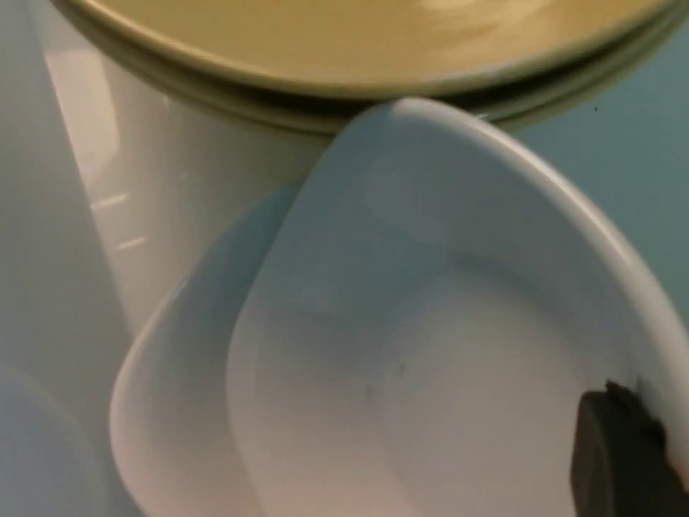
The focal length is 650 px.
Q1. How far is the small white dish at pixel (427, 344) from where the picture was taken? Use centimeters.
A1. ~15.9 cm

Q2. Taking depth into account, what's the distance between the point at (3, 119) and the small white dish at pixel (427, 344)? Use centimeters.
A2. ~19.4 cm

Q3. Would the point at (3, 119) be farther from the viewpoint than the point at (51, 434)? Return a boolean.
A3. true

